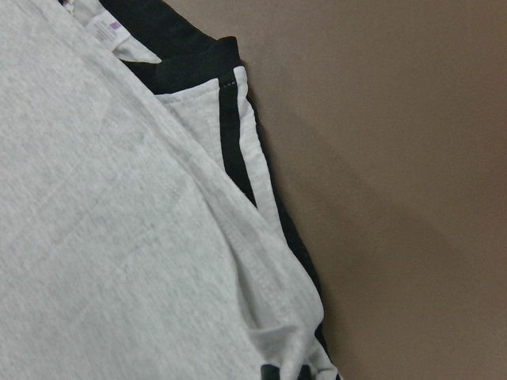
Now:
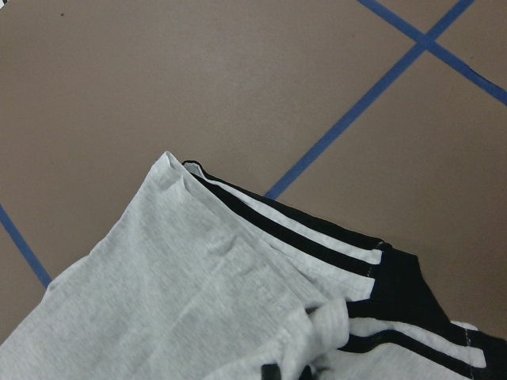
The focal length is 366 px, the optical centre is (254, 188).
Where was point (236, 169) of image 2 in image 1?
out of view
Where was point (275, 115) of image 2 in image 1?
out of view
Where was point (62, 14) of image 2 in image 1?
out of view
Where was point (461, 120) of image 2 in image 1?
out of view
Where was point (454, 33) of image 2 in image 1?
out of view
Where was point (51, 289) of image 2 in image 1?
out of view
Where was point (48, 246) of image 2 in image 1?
out of view
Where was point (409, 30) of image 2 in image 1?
out of view
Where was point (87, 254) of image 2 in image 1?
out of view
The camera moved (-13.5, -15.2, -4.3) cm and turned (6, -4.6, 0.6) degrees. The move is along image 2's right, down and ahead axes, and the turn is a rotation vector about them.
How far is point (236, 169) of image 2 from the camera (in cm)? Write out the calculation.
Same point in image 1: out of view, so can't triangulate
Depth: about 32.9 cm
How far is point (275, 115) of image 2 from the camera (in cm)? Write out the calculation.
Same point in image 1: out of view, so can't triangulate
Depth: about 33.3 cm
